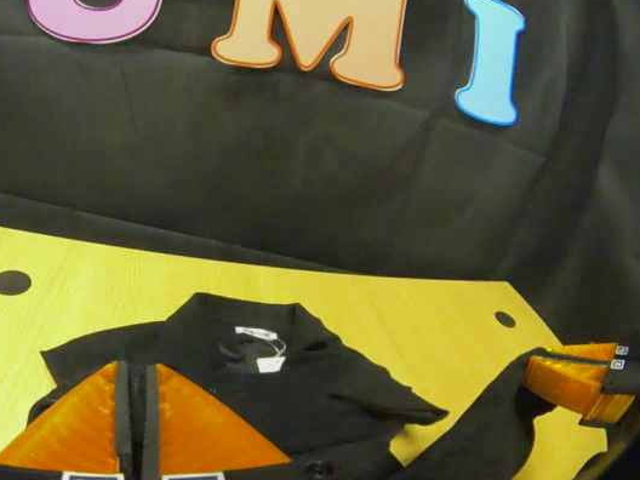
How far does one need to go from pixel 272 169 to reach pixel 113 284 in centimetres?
35.7

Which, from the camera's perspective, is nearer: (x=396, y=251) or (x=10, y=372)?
(x=10, y=372)

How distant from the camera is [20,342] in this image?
0.934 ft

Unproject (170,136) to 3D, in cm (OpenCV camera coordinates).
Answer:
(-24.4, -20.0, 58.6)

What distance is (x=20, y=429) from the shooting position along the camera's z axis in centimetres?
20.9

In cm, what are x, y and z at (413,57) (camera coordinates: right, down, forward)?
(21.2, -35.8, 63.7)

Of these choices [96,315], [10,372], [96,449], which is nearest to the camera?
[96,449]

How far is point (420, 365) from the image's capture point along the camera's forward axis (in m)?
0.495

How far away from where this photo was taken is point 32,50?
43.2 centimetres

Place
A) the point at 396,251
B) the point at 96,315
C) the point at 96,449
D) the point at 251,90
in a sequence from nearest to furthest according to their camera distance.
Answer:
the point at 96,449 → the point at 96,315 → the point at 251,90 → the point at 396,251

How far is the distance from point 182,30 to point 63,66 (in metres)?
0.218

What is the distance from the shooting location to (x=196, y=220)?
67.2 centimetres

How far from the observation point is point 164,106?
1.830 feet

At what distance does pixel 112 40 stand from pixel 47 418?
2.094 feet

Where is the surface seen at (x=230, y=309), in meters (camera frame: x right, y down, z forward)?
(-0.106, 0.099, 0.462)

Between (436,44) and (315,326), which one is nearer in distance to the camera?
(315,326)

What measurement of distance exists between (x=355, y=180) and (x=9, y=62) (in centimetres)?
68.2

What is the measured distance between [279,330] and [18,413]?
0.309 meters

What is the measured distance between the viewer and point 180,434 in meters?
0.090

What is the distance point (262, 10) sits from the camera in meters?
0.516

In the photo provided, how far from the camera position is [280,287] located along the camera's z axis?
1.869ft

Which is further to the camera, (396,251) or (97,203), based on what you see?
(396,251)

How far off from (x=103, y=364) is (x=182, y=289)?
0.197 meters
